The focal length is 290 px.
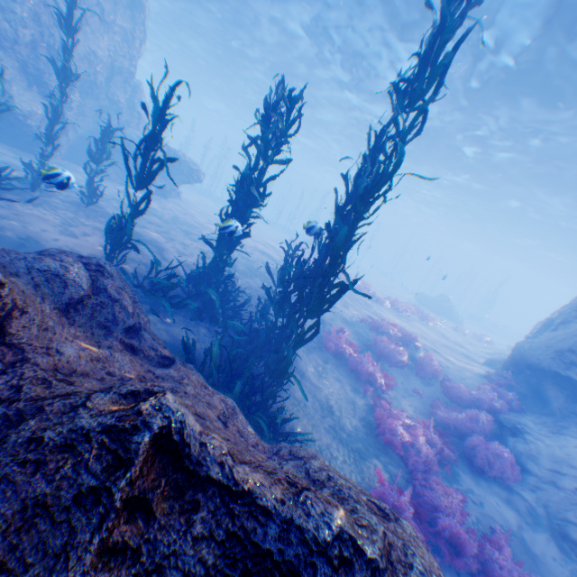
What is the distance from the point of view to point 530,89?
13.8 m

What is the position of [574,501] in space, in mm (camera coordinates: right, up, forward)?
(6876, -5121, 6930)

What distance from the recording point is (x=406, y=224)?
231 feet

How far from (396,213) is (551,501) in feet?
203

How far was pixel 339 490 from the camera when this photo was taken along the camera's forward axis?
2639mm

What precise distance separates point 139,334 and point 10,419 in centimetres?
216

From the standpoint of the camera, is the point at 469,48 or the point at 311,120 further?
the point at 311,120

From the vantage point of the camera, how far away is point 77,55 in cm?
1277

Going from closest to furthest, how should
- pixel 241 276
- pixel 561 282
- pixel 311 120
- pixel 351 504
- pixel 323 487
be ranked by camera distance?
pixel 351 504 < pixel 323 487 < pixel 241 276 < pixel 311 120 < pixel 561 282

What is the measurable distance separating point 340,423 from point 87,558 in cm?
661

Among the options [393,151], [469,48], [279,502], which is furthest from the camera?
[469,48]

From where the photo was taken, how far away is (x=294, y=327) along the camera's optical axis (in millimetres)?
5777

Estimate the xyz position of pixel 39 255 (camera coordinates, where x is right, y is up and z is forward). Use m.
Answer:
(-2.85, 0.38, 3.30)

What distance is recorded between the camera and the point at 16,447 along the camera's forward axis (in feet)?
5.04

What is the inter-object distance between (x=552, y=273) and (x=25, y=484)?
215 ft

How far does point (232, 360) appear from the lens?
655 centimetres

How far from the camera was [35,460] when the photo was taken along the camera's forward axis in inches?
59.4

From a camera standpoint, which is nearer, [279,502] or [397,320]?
[279,502]

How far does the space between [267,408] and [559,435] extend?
8.61 m

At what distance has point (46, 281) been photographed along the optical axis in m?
2.96

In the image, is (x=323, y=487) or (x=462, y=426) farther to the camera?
(x=462, y=426)

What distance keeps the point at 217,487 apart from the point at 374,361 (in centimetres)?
981

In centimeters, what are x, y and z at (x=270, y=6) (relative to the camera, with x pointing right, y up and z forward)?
(-103, 1645, 1684)
